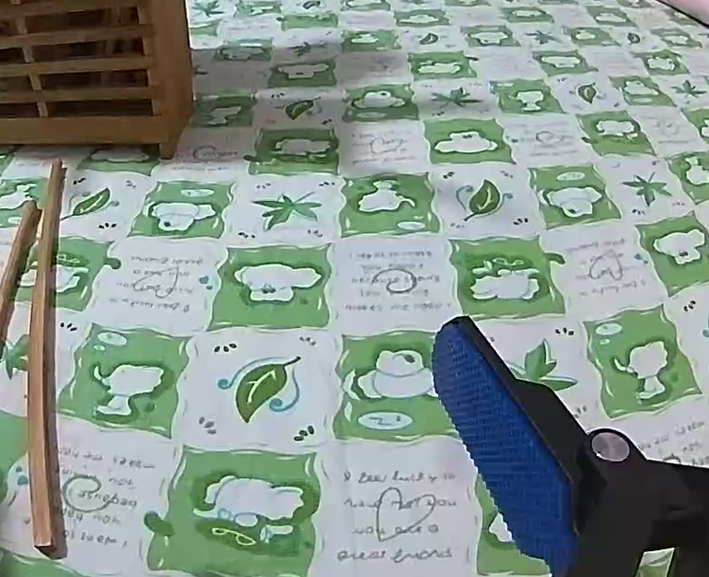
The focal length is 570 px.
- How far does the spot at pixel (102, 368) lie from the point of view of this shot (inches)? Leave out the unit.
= 7.5
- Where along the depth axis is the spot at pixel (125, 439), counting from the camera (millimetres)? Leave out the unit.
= 170
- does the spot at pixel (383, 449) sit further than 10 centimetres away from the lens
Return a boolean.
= True
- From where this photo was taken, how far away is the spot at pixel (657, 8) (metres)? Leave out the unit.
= 0.458
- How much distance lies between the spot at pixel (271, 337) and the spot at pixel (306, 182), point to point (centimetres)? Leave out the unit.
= 9.3
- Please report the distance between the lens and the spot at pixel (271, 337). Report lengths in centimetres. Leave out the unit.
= 20.5
